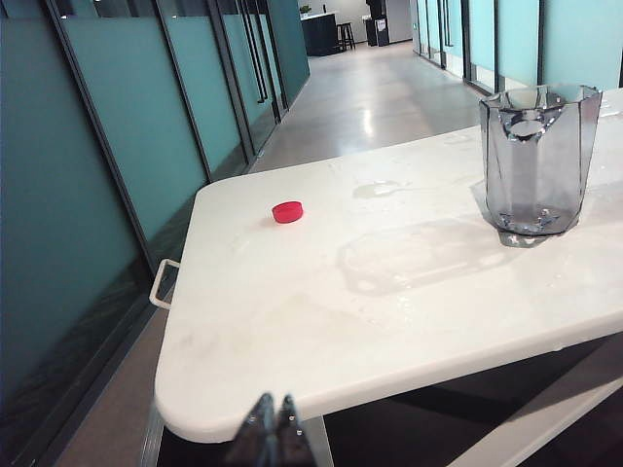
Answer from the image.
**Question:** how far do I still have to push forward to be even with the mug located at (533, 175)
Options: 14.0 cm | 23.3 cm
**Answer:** 23.3 cm

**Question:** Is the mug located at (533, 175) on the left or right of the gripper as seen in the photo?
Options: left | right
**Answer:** right

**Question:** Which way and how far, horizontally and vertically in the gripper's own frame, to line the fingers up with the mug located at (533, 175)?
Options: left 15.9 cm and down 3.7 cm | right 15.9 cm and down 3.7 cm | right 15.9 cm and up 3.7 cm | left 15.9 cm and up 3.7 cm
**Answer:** right 15.9 cm and down 3.7 cm

